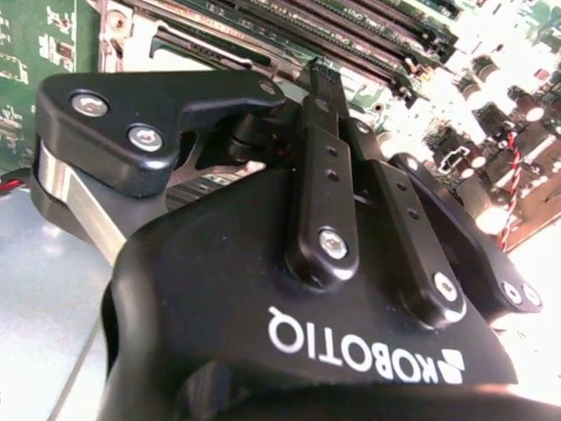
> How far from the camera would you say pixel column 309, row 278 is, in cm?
I'd say 6.3 centimeters.
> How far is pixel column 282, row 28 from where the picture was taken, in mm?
That's 136 millimeters.
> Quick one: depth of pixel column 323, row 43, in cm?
13.7 centimeters.
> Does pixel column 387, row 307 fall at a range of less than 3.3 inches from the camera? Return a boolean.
true
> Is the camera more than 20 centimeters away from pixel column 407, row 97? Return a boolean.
false
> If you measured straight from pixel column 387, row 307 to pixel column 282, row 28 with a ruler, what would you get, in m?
They're about 0.115 meters apart.
